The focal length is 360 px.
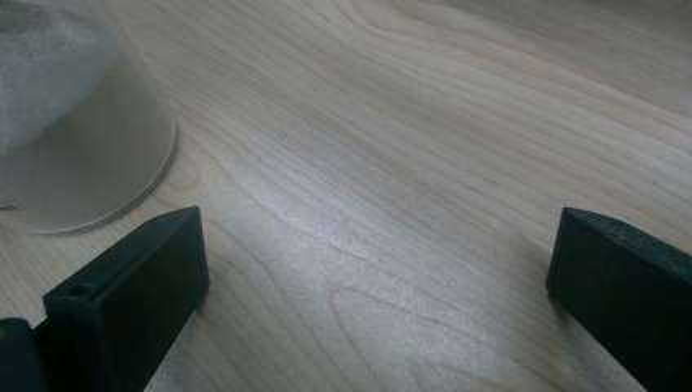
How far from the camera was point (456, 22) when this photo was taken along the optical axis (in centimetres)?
13.8

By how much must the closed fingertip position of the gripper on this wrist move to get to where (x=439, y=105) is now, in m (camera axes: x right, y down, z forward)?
(0.023, -0.039, 0.006)

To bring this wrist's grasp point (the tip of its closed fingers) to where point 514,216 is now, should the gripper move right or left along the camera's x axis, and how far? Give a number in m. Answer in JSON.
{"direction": "right", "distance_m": 0.039}

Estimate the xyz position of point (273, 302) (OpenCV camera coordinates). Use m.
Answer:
(-0.018, 0.027, 0.090)

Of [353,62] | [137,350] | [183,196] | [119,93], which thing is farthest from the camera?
[353,62]

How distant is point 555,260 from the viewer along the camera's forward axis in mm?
80

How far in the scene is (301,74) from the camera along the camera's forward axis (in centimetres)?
12.5

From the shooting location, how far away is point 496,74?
125 millimetres

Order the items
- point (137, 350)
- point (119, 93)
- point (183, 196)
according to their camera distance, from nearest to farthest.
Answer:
1. point (137, 350)
2. point (119, 93)
3. point (183, 196)

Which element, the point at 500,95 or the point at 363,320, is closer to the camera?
the point at 363,320

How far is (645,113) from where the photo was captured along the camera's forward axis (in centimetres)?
11.6

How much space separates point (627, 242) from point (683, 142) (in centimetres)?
7.4

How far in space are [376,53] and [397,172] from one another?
0.05 metres

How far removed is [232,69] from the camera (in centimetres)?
12.7

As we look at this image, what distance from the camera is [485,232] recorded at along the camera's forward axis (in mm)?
98

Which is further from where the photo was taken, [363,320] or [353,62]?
[353,62]

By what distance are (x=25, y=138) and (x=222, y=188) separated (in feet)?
0.15

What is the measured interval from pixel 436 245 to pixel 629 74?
99mm

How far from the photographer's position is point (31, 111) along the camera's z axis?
0.07 metres

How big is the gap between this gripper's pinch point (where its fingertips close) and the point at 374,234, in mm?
15

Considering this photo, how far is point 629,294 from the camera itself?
64 mm

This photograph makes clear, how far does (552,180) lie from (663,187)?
0.105ft

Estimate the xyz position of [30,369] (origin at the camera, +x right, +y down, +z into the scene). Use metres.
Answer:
(-0.040, 0.022, 0.044)

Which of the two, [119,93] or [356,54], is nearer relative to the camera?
[119,93]

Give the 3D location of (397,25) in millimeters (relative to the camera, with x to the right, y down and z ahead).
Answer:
(21, -67, 137)

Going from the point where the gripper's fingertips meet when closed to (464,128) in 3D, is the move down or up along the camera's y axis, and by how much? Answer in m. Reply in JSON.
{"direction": "up", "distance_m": 0.030}

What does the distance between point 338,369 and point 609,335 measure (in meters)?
0.06
